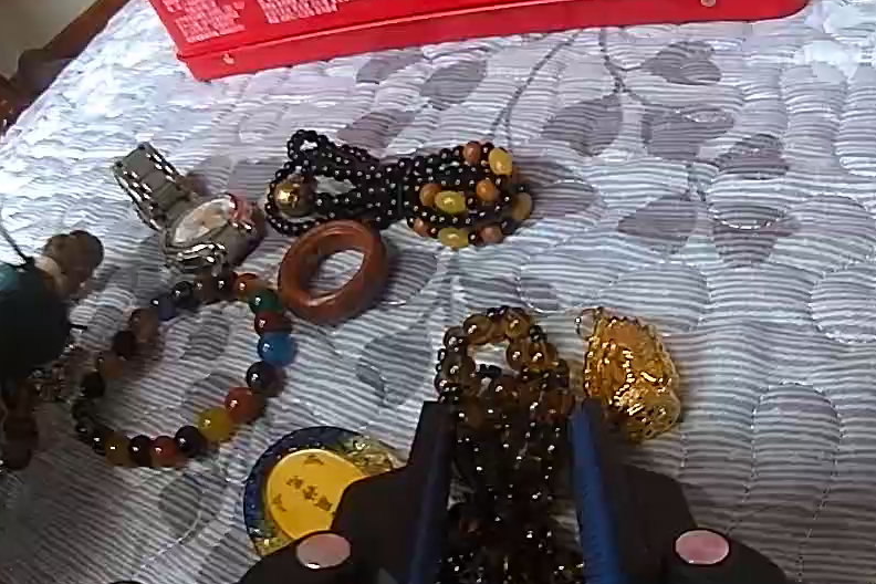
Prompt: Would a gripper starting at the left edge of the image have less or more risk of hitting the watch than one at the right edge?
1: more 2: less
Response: 1

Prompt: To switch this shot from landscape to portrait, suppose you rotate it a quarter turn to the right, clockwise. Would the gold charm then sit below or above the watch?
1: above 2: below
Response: 2

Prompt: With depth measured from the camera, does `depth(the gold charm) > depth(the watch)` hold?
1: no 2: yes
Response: 1

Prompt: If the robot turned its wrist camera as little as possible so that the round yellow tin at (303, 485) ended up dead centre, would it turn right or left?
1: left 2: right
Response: 1

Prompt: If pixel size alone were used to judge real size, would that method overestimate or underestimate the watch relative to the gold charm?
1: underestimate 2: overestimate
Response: 1

